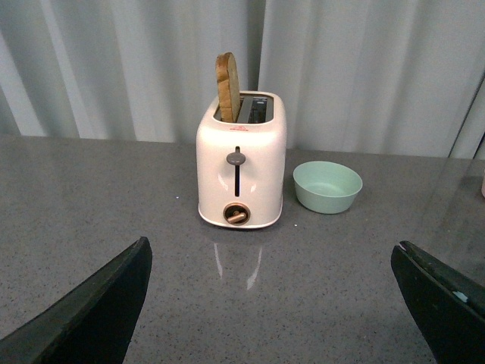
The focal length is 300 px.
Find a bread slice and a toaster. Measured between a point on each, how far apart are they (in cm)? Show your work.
Bread slice: at (226, 71), depth ~ 42.0 cm
Toaster: at (241, 153), depth ~ 38.4 cm
Offset in the image plane ~ 12.0 cm
Depth offset = 42.0 - 38.4 = 3.6 cm
Straight-line distance = sqrt(offset in the image plane**2 + depth offset**2) = sqrt(12.0**2 + 3.6**2) = 12.5 cm
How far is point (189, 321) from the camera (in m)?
0.340
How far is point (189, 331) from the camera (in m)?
0.330
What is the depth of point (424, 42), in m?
0.593
